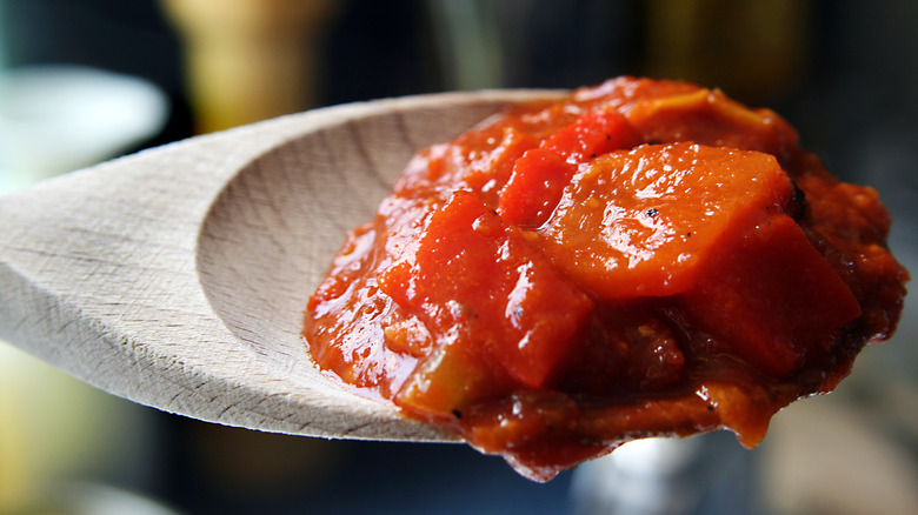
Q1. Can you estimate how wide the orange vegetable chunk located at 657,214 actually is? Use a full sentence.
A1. The breadth of the orange vegetable chunk located at 657,214 is about 15 millimeters.

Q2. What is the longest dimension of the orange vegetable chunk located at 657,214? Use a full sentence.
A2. The physical length of the orange vegetable chunk located at 657,214 comes to roughly 26 millimeters.

